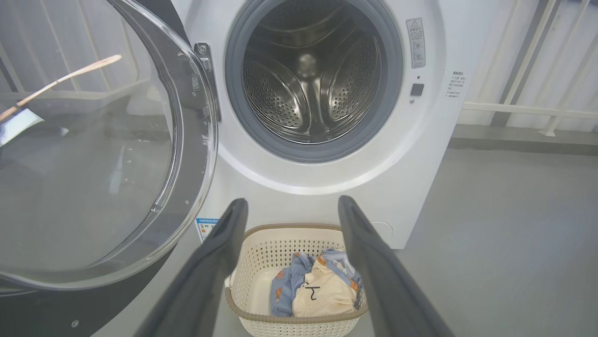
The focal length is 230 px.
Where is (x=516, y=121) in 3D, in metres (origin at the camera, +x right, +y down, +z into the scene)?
(1.419, -0.260, 1.419)

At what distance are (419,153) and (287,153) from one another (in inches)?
11.19

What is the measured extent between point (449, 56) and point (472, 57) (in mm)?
43

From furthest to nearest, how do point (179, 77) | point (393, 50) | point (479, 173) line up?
point (479, 173) > point (393, 50) > point (179, 77)

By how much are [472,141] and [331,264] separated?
4.004ft

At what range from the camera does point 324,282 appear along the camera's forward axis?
0.47 m

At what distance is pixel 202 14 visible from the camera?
14.50 inches

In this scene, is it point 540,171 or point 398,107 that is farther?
point 540,171

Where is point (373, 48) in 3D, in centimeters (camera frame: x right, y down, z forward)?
(14.5, -21.2, 42.5)

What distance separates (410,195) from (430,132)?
0.534 ft

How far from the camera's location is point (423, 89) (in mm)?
439

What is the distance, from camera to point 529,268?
616 mm

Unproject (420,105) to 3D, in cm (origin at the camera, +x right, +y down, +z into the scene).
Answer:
(24.7, -11.3, 45.4)

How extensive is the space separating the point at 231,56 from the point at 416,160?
0.43 metres

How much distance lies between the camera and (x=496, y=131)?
1.35 metres

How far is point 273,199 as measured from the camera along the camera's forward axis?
546 millimetres

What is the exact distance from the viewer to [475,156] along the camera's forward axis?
47.19 inches

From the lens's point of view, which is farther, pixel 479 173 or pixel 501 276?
pixel 479 173

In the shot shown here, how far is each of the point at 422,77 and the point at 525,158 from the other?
127.7cm

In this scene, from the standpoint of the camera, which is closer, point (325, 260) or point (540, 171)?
point (325, 260)

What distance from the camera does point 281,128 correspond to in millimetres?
540

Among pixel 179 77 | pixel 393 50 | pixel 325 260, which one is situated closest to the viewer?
pixel 179 77

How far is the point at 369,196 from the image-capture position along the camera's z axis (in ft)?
1.79
